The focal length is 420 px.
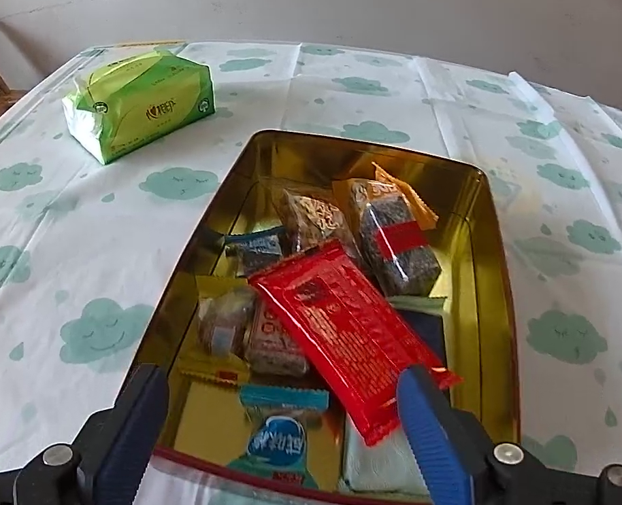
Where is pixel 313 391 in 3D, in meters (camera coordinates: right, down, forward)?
(0.002, 0.068, 0.197)

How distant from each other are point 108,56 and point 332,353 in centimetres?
60.6

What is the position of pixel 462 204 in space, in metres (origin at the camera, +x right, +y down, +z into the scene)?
(0.118, -0.037, 0.311)

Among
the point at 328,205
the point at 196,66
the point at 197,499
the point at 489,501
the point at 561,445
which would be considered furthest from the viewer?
the point at 196,66

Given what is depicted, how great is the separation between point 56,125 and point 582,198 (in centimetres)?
58.4

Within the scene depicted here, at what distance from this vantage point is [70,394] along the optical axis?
202 millimetres

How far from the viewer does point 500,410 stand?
18.2 centimetres

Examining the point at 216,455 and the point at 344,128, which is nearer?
the point at 216,455

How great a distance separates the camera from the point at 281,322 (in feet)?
0.71

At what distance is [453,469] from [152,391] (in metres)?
0.07

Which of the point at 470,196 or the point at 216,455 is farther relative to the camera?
the point at 470,196

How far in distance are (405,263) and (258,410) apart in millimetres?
115

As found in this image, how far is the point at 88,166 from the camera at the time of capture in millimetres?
348

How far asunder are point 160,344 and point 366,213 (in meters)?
0.14

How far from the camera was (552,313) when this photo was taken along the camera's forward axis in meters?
0.26

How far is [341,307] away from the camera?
0.703ft

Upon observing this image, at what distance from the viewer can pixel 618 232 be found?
33.0cm

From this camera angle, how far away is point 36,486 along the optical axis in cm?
5.6

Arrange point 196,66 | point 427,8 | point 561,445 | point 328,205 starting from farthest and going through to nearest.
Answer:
point 427,8 > point 196,66 > point 328,205 > point 561,445

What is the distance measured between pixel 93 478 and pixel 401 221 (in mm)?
220

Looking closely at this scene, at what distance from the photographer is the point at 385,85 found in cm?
49.2

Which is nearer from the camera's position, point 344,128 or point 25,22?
point 344,128

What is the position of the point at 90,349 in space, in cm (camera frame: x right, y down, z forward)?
(-13.3, 5.8, 22.5)
